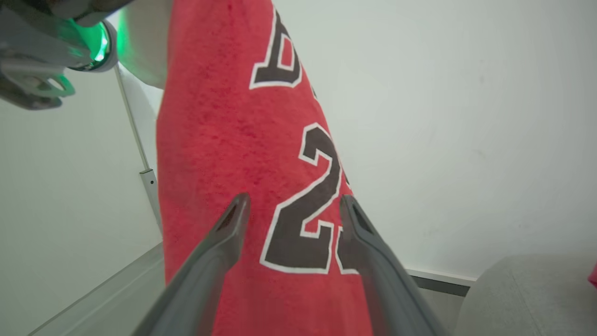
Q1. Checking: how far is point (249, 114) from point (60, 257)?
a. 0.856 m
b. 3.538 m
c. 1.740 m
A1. a

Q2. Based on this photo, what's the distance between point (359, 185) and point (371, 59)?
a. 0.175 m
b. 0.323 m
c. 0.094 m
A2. b

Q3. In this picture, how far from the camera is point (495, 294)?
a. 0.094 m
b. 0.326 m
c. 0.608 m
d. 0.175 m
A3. b

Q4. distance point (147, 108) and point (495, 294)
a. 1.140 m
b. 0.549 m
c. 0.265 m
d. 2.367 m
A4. a

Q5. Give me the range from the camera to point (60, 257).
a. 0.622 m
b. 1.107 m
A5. a

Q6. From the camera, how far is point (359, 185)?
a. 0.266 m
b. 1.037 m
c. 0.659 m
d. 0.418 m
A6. c

